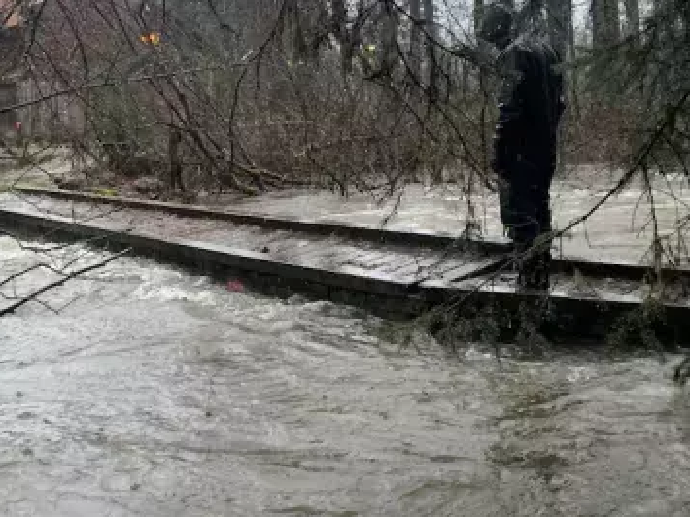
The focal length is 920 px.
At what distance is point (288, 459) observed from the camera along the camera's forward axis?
5.76m

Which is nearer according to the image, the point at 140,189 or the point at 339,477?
the point at 339,477

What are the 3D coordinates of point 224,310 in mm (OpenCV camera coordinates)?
(-1244, 529, 9498)

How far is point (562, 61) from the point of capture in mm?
3742

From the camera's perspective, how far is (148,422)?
257 inches

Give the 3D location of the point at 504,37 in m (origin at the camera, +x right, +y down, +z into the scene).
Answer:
(0.60, -0.83, 3.46)

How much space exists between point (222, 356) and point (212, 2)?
4.84 m

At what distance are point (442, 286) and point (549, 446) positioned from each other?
2.24 metres

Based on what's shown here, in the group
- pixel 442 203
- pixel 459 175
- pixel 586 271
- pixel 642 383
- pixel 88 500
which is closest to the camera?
pixel 459 175

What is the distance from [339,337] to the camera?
811 centimetres

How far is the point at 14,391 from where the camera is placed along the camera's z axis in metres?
7.31

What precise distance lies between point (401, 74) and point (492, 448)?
3147 millimetres

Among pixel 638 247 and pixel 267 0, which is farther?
pixel 638 247

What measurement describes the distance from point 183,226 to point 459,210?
3769 millimetres

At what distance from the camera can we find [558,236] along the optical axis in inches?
153

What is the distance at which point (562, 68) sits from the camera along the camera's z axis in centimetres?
371

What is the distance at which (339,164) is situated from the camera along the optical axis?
1427cm

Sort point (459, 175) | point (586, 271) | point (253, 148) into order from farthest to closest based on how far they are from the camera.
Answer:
point (253, 148)
point (586, 271)
point (459, 175)

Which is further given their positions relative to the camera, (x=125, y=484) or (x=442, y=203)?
(x=442, y=203)

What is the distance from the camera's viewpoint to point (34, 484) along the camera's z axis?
18.2 ft

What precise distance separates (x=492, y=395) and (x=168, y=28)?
3605 mm

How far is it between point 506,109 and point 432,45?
402 centimetres

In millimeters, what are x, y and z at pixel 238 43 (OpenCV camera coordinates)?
(-564, -1135, 4783)
